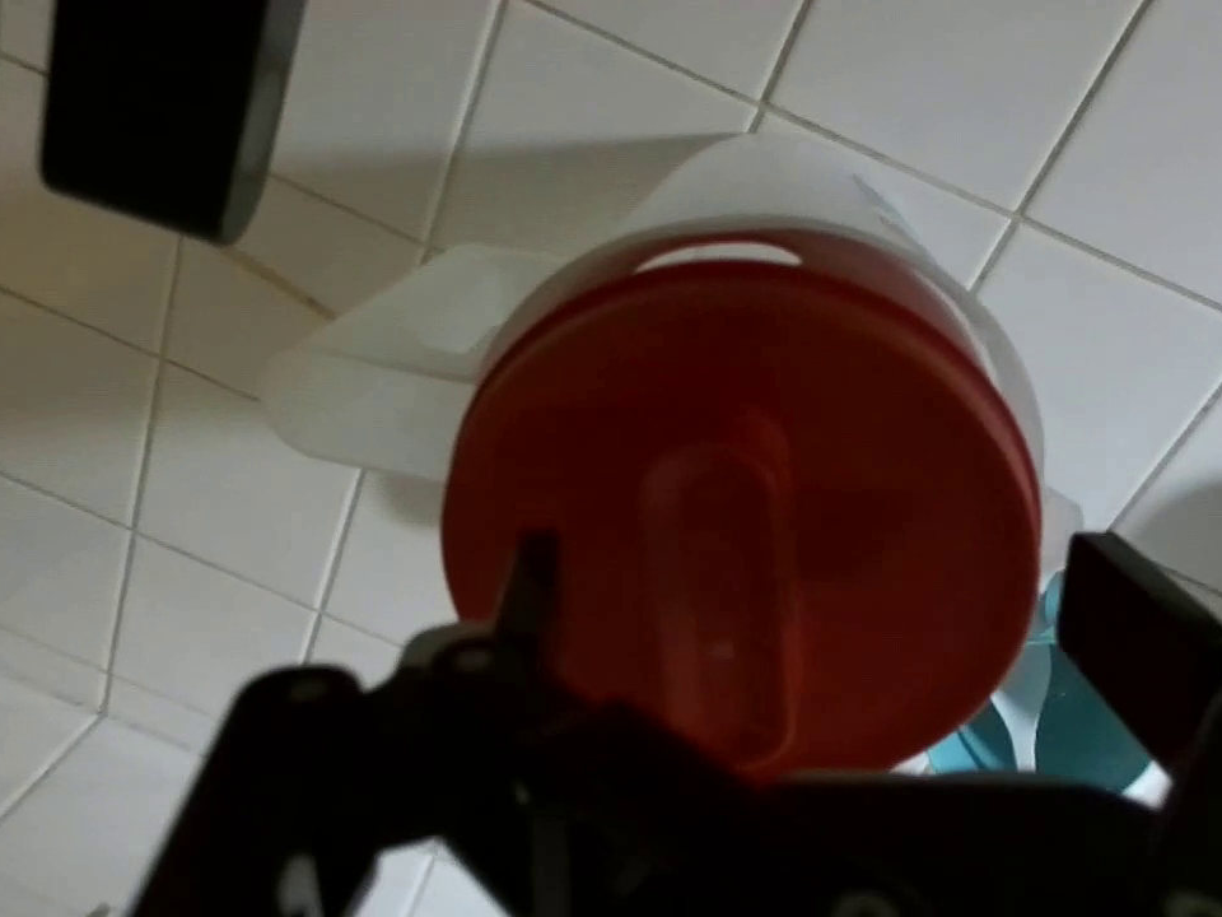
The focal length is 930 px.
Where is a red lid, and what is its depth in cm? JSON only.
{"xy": [754, 437], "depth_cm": 16.7}
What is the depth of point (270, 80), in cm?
18.0
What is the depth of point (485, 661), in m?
0.114
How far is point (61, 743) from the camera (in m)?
0.566
